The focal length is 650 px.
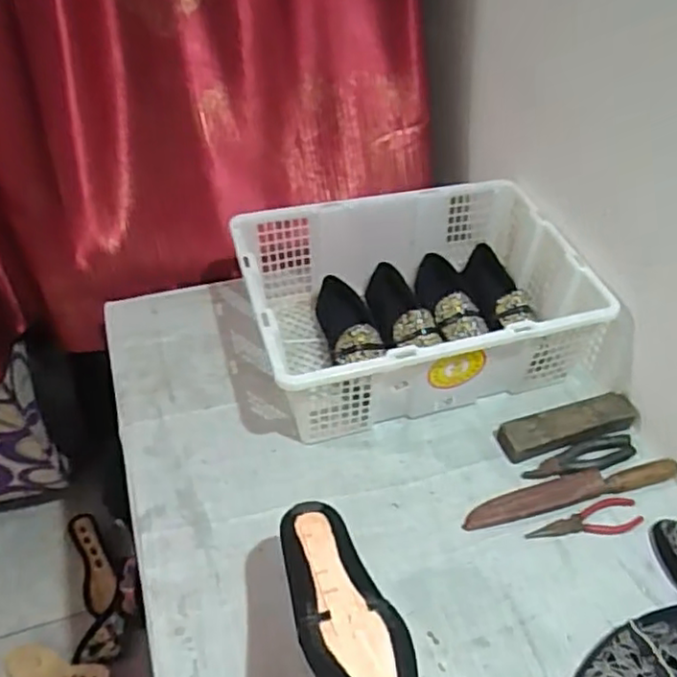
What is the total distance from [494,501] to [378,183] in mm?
662

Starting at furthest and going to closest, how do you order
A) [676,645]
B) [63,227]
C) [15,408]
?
[15,408] > [63,227] > [676,645]

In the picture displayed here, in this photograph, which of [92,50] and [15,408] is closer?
[92,50]

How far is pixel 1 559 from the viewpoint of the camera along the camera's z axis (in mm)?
1592

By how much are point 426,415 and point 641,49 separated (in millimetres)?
585

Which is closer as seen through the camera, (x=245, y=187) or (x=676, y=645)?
(x=676, y=645)

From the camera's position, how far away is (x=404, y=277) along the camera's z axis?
3.648 feet

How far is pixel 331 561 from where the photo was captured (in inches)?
23.82

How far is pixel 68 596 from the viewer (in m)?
1.514

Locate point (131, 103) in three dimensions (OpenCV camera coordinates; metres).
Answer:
(-0.315, -0.363, 1.077)

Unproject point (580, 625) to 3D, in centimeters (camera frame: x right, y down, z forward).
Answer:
(27.6, 32.8, 70.6)

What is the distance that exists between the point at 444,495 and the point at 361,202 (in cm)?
47.3

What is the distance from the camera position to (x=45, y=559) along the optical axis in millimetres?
1575

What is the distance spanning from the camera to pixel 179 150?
1109 mm

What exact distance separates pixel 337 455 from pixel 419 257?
385mm

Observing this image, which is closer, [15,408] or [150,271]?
[150,271]

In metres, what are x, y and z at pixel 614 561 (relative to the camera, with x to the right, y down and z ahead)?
(0.336, 0.271, 0.753)

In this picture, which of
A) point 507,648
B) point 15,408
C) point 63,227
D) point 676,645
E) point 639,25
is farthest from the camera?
point 15,408

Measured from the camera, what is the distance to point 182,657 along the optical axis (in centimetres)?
69.4

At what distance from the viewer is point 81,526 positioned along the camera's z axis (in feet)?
5.129

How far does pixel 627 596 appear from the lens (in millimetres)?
717

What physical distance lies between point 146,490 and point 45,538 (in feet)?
3.062

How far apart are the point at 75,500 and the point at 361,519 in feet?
3.646
